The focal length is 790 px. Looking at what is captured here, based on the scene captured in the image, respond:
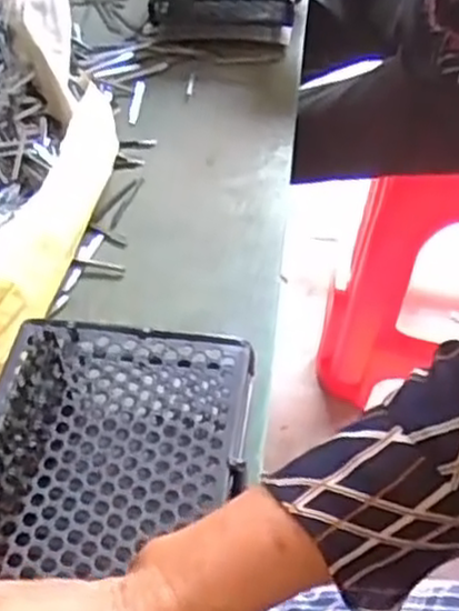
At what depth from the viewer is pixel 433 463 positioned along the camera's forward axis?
0.336 meters

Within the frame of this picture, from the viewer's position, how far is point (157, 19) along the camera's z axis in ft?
2.875

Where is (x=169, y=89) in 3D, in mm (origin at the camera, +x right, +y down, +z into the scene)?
(-62, -221, 810)

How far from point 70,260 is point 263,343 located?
163 mm

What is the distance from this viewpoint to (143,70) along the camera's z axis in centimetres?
82.9

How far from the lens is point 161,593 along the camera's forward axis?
31.3 cm

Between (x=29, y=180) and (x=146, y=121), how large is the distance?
142mm

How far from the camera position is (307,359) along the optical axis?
1382mm

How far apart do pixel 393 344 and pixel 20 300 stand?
776 mm

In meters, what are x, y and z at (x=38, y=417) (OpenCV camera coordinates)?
(-0.109, 0.064, 0.443)

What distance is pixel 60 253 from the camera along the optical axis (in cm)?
59.6

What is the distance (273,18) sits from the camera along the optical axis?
0.849 metres

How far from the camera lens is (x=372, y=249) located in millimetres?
1101

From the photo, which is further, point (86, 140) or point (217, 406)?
point (86, 140)

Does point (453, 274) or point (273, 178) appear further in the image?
point (453, 274)

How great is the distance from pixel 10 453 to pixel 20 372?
0.178 feet

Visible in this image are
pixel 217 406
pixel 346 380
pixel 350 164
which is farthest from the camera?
pixel 346 380

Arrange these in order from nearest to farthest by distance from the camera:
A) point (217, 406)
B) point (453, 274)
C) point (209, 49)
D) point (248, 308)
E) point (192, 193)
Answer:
point (217, 406) < point (248, 308) < point (192, 193) < point (209, 49) < point (453, 274)

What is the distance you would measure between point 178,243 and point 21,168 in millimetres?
161

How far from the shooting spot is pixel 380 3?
117.4cm

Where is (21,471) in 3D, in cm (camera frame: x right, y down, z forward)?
(-11.3, 9.0, 42.1)

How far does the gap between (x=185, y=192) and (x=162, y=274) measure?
4.12 inches

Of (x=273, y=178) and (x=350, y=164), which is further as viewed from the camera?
(x=350, y=164)
